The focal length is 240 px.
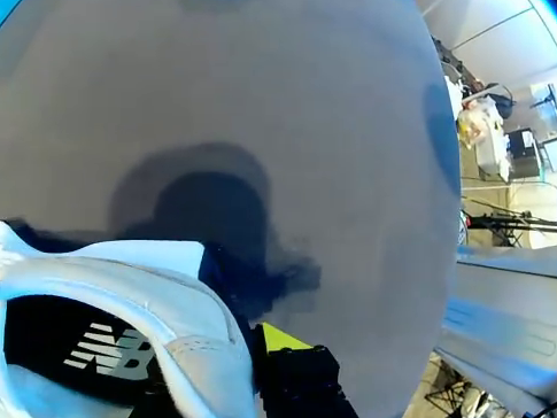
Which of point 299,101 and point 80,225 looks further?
point 299,101

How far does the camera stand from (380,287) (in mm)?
183

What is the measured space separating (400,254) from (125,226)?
21.4 centimetres

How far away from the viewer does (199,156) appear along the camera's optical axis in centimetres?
14.9

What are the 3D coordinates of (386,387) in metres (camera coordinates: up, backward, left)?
(-0.180, -0.185, -0.123)

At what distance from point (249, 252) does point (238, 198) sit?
0.036m

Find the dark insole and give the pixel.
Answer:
[102, 346]

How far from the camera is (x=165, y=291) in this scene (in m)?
0.074

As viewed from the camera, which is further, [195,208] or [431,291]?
[431,291]

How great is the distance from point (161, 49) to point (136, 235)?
14.6 centimetres

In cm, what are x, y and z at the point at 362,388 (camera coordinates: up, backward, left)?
(-16.7, -17.6, -8.8)

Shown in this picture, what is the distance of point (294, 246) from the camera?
0.535 ft

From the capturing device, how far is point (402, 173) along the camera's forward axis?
19.7 cm

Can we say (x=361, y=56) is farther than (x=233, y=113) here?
Yes

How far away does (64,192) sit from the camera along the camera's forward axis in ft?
0.392

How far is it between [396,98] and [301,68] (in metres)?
0.103

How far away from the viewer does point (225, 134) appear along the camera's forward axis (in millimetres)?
155

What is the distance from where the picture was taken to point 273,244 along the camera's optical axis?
159mm
